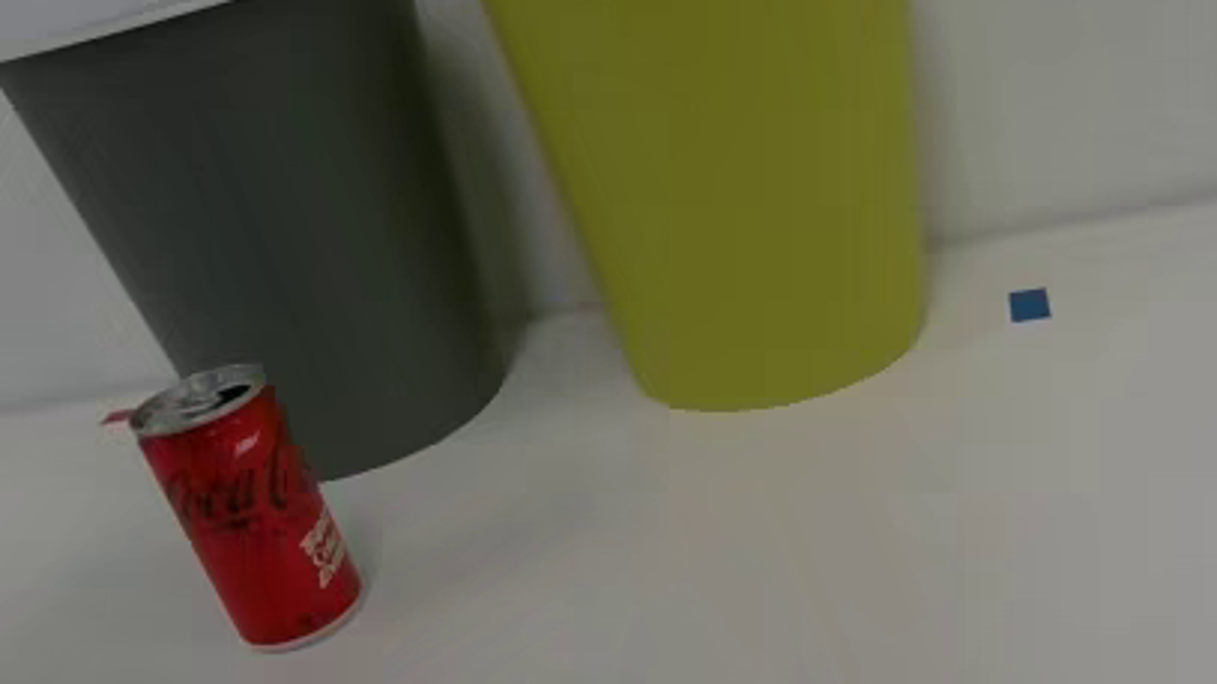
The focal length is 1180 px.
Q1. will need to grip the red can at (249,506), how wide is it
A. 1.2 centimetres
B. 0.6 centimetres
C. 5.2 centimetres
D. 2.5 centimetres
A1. C

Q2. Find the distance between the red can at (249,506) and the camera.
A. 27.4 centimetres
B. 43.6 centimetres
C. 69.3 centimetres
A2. B

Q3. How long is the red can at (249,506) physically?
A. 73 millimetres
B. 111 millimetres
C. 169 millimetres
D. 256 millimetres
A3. B

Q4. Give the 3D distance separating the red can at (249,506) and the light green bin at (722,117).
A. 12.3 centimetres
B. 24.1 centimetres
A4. B

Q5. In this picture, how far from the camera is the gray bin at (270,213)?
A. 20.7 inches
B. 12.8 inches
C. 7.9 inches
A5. A

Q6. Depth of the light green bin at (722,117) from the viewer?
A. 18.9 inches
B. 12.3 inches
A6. A

